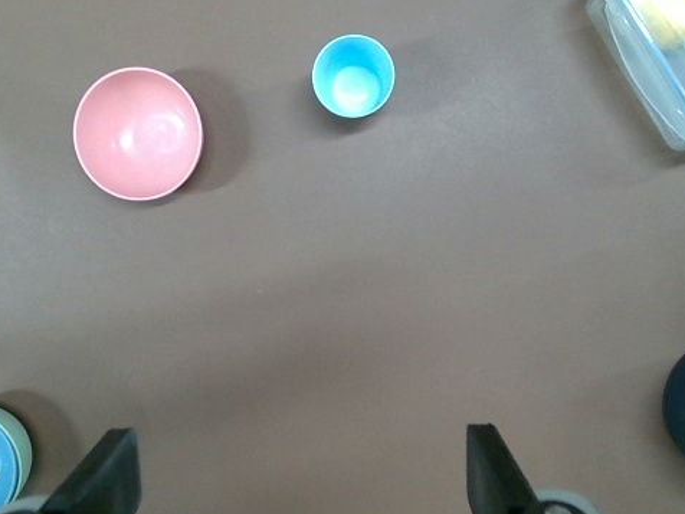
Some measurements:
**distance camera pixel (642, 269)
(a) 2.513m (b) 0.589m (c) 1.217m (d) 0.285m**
(b)

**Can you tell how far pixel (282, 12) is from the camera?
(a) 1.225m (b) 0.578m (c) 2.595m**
(b)

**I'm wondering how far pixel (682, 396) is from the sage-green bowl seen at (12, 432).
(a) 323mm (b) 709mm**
(b)

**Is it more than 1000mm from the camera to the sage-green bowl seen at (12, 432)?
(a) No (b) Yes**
(a)

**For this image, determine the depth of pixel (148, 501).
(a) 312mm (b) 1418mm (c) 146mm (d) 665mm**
(d)

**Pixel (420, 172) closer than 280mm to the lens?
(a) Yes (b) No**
(b)

